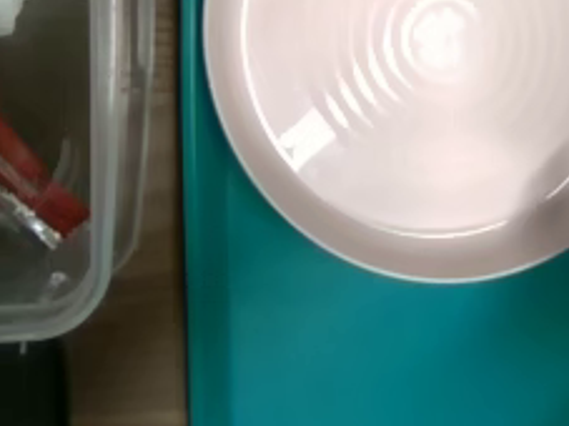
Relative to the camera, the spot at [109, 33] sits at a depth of 20 cm.
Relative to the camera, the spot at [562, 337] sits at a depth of 34 cm.
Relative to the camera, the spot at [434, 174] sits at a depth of 32 cm.
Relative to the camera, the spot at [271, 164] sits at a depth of 30 cm.
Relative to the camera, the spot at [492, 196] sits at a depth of 32 cm.
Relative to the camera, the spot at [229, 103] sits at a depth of 29 cm.
